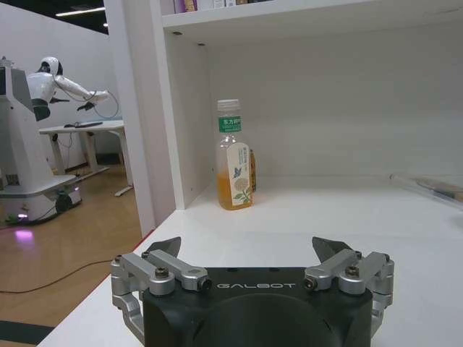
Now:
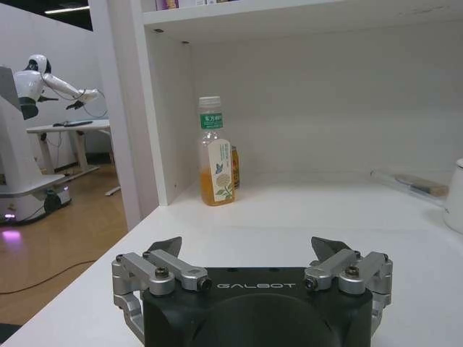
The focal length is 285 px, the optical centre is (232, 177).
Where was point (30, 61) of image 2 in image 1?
[43, 63]
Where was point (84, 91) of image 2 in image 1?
[94, 92]
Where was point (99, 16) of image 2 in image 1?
[115, 19]
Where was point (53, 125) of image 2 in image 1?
[65, 126]
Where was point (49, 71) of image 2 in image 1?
[61, 73]
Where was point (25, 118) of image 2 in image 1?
[38, 119]
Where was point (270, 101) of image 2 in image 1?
[287, 103]
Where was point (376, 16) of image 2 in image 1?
[399, 17]
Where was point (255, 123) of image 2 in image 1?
[271, 126]
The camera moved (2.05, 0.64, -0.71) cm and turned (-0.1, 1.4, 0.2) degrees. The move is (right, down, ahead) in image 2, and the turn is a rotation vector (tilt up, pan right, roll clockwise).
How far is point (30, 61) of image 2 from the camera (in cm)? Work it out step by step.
Same point in image 1: (43, 63)
Lens distortion: small
With the camera's turn undone = (43, 63) rotated by (0.1, -1.4, -0.2) degrees = (32, 61)
Disparity in x = 32 - 30 = 2 px, too small to triangulate
Estimated depth ≈ 263.3 cm
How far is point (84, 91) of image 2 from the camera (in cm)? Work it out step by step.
Same point in image 1: (94, 92)
Lens distortion: small
With the camera's turn undone = (94, 92) rotated by (0.1, -1.4, -0.2) degrees = (85, 91)
Disparity in x = 85 - 84 = 1 px, too small to triangulate
Estimated depth ≈ 272.9 cm
